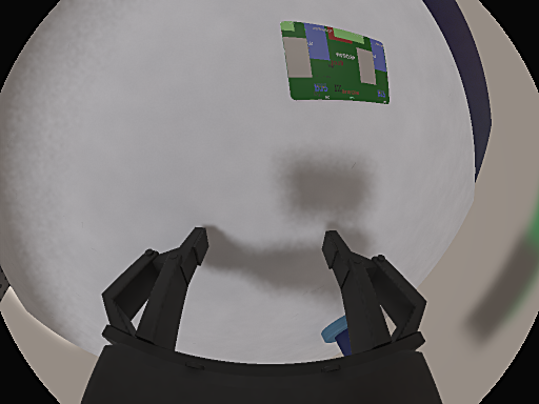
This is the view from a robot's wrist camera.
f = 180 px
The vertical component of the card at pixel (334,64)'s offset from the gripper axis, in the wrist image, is 110mm up.
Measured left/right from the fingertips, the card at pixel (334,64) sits 44mm to the right.
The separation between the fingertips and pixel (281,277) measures 65mm.
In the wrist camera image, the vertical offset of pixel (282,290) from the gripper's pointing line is 82mm down.
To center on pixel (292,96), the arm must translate right.
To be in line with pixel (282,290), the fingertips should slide 16mm to the right.
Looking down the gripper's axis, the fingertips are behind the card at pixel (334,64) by 23mm.
